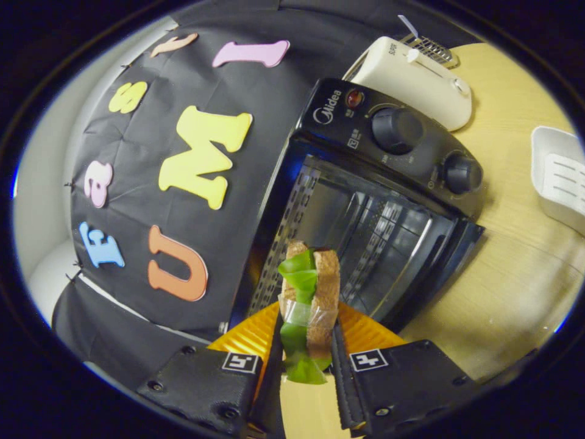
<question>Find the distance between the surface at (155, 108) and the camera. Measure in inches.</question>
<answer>19.4 in</answer>
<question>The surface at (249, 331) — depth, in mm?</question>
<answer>88 mm</answer>
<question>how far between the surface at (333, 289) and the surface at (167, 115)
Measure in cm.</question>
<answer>79.9 cm</answer>
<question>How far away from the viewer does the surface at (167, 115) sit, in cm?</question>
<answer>51.3 cm</answer>
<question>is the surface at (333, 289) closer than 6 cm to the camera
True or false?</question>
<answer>false</answer>
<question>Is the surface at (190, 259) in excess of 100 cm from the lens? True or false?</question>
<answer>false</answer>
